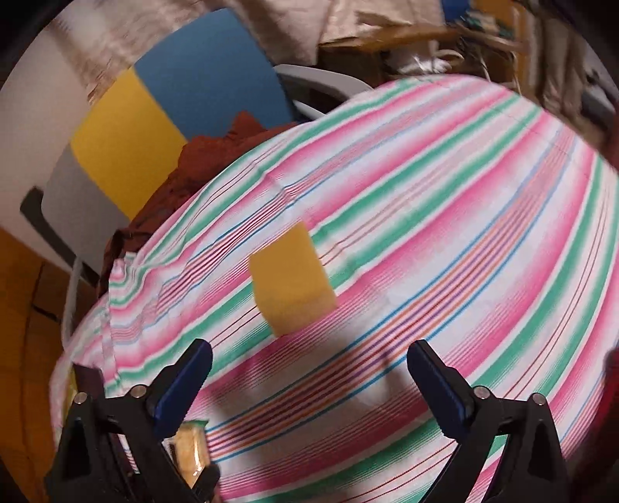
Prompt: How far back is the point at (147, 345) relative to the point at (245, 322), as seen by the camera?
[1] 0.06 m
[2] 0.03 m
Response: 2

Prompt: Camera distance of the point at (315, 412)?
[1] 0.15 m
[2] 0.32 m
[3] 0.67 m
Response: 1

Prompt: If I'm looking through this camera, how far away is the point at (371, 440)?
[1] 0.13 m
[2] 0.22 m
Response: 1

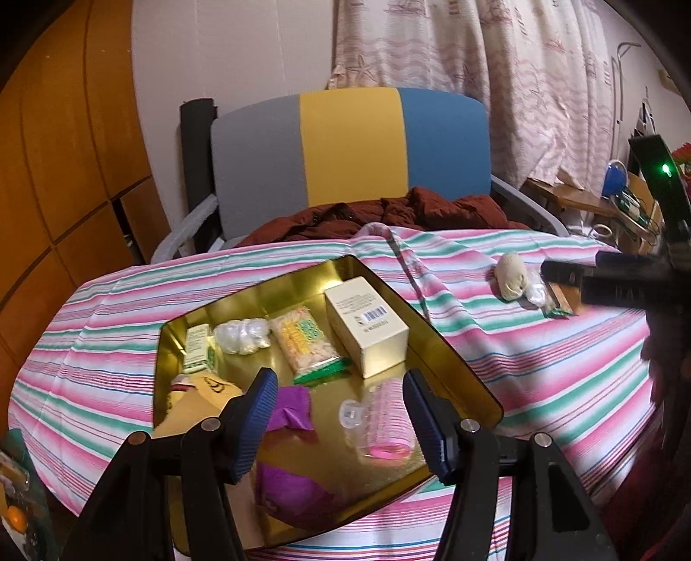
Prompt: How far back is the point at (427, 193) relative to the point at (298, 433), as seen by the camera?
[1] 0.55 m
[2] 1.19 m
Response: 1

Prompt: Camera distance of the point at (490, 257)?
[1] 1.23 m
[2] 0.71 m
[3] 0.24 m
[4] 0.41 m
Response: 4

Prompt: If I'm looking through this camera, how far away is the point at (425, 476)?
[1] 0.18 m
[2] 0.11 m
[3] 0.07 m
Response: 1

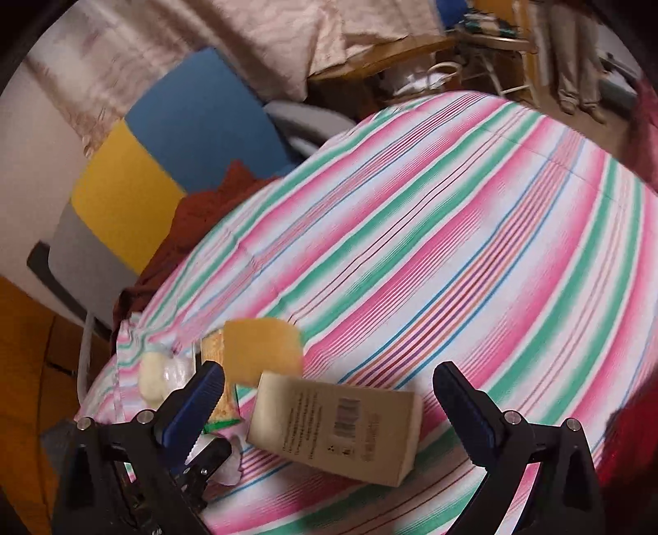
Prompt: How far back is the point at (205, 238) relative to the point at (242, 364), as seen by the camera?
[1] 0.16 m
[2] 0.34 m
[3] 0.51 m
[4] 0.23 m
Response: 1

Prompt: Camera distance of the point at (480, 283)?
[1] 0.08 m
[2] 0.02 m
[3] 0.04 m
[4] 0.17 m
Response: 4

Prompt: If I'm looking through this camera, how far away is the point at (256, 348)?
[1] 0.53 m
[2] 0.19 m
[3] 0.27 m
[4] 0.38 m
Response: 2

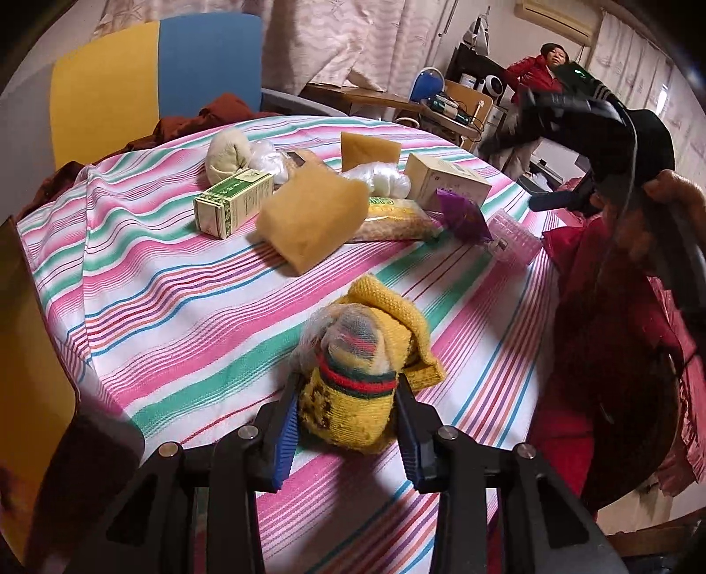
Prompt: How far back is the point at (511, 186) relative to the point at (181, 433), as seen by the camera?
[1] 0.39 m
[2] 0.71 m
Response: 1

Prompt: Camera distance of the point at (489, 359)?
[1] 0.16 m
[2] 0.44 m
[3] 0.10 m
[4] 0.27 m
Response: 1

Prompt: If I'm looking through this camera, how far away is the point at (351, 343)?
[1] 0.04 m
[2] 0.18 m
[3] 0.09 m
[4] 0.37 m
Response: 3

